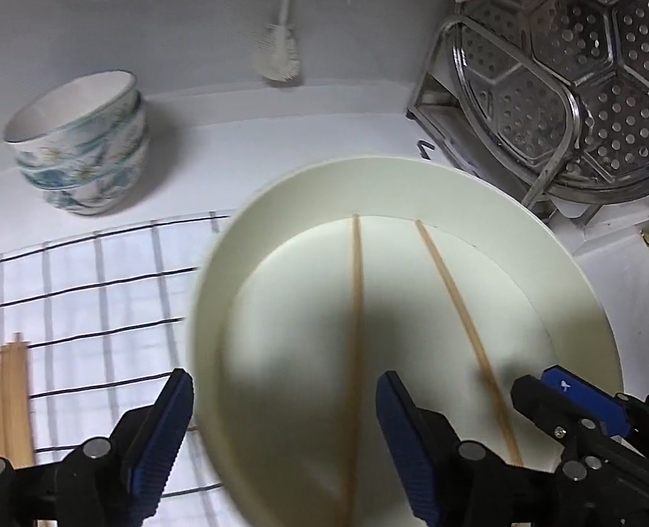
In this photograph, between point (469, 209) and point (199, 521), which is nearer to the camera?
point (199, 521)

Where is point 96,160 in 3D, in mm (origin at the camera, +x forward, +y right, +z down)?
(224, -160, -76)

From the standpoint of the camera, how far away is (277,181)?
0.739 feet

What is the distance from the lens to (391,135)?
0.433m

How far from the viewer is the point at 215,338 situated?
0.206 metres

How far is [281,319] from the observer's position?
0.236 m

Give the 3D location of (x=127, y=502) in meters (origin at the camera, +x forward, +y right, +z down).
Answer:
(0.058, -0.039, 0.049)

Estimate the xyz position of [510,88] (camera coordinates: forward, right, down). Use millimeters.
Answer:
(322, 195, -180)

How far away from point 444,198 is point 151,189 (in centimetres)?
25.6

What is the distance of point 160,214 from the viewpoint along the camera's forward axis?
29.8 cm

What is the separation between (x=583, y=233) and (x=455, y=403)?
0.895ft

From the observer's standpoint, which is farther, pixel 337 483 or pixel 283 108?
pixel 283 108

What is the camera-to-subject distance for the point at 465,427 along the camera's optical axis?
0.215 meters

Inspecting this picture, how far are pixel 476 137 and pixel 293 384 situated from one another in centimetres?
38.9

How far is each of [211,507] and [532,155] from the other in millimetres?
397

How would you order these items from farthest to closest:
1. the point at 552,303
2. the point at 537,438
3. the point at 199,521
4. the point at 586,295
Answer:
the point at 552,303, the point at 586,295, the point at 537,438, the point at 199,521

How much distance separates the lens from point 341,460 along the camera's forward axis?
0.191 metres

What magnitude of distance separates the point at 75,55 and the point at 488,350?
44.3cm

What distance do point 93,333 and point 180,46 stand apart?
0.280 metres

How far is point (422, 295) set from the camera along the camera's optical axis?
0.882ft

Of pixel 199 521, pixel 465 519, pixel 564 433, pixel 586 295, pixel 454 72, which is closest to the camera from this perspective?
pixel 465 519

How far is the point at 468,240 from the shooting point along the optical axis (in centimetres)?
30.9

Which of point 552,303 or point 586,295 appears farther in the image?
point 552,303
